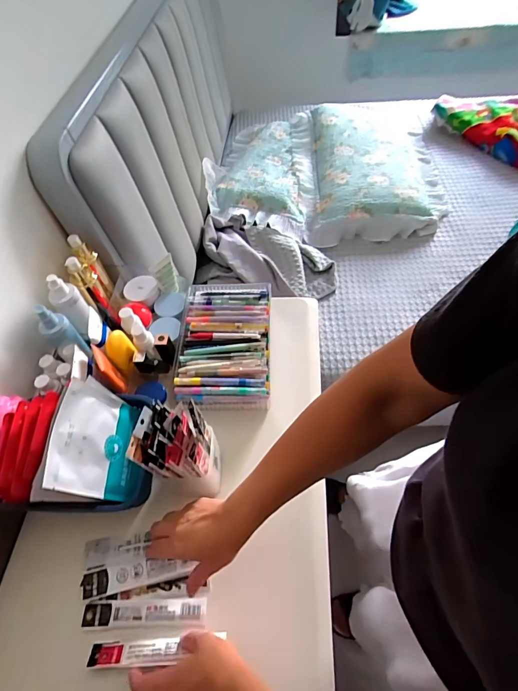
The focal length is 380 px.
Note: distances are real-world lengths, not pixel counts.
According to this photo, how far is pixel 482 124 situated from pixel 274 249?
1023 mm

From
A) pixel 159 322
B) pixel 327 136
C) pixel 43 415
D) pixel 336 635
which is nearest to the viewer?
pixel 43 415

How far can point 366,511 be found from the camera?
713mm

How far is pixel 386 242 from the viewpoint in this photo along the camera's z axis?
124.5cm

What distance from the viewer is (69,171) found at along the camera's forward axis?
0.63m

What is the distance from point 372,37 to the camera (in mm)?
1821

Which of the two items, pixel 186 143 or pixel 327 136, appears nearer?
pixel 186 143

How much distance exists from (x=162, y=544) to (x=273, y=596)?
0.17 meters

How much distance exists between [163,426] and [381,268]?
36.87 inches

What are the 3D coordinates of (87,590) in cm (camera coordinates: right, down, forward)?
(-22.6, 32.4, 50.8)

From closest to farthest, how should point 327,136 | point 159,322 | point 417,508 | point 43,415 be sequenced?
point 417,508
point 43,415
point 159,322
point 327,136

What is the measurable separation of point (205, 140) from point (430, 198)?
0.79 meters

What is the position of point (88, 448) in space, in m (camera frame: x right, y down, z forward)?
(-0.212, 0.128, 0.478)

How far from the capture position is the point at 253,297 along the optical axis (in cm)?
73.0

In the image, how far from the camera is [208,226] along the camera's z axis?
116.7 cm

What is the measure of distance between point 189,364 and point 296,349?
0.23m

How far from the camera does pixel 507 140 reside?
4.664ft

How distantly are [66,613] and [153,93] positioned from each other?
105.3 centimetres

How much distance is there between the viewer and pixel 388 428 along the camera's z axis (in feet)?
1.24

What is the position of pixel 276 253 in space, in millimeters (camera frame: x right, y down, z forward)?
(52, -268, 1122)

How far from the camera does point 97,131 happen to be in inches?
26.88

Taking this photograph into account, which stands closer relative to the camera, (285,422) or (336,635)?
(285,422)

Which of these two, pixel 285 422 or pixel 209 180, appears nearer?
pixel 285 422
